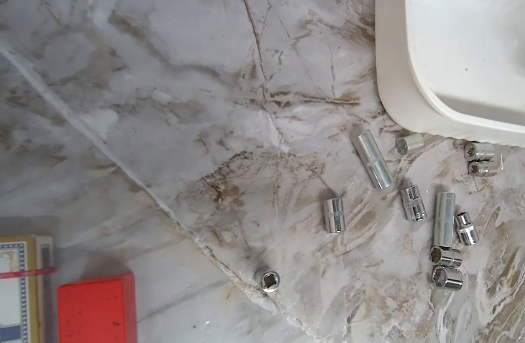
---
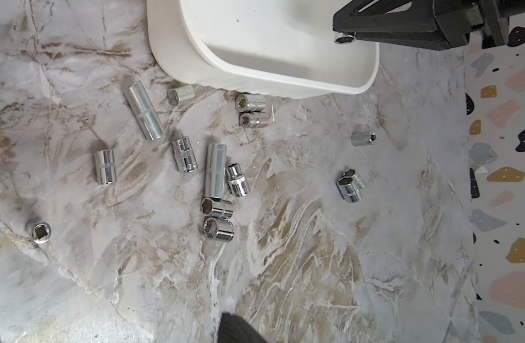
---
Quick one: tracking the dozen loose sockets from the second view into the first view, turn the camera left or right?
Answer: right
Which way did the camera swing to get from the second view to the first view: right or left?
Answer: left
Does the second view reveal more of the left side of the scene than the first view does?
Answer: no
